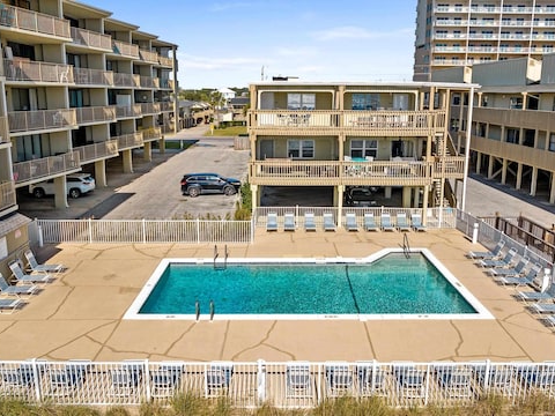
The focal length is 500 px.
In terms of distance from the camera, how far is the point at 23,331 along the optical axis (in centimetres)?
1574

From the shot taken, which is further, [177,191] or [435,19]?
[435,19]

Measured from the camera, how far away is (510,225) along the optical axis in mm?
23475

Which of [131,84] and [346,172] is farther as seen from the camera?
[131,84]

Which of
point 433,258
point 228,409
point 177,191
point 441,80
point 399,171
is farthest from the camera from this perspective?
point 441,80

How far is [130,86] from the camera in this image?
1708 inches

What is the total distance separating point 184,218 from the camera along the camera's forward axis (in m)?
27.9

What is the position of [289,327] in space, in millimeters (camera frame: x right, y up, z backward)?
(387, -3816, -15944)

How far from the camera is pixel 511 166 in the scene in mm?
45108

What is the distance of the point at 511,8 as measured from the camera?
71175 mm

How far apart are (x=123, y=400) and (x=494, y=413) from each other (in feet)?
27.9

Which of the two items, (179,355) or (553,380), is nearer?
(553,380)

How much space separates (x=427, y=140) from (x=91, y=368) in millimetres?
22404

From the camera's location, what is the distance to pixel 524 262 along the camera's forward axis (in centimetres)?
1996

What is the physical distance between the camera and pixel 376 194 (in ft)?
111

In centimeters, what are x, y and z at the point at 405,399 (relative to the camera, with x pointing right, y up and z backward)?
(298, -446, -1166)

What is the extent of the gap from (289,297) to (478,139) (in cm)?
3295

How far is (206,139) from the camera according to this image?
251 ft

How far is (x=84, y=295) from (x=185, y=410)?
9.08 meters

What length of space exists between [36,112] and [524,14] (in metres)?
68.7

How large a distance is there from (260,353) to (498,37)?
72.7 meters

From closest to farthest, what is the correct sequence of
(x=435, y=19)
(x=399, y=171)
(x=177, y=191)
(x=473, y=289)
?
(x=473, y=289)
(x=399, y=171)
(x=177, y=191)
(x=435, y=19)

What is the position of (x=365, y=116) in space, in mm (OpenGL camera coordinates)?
(4869, 5060, -27520)
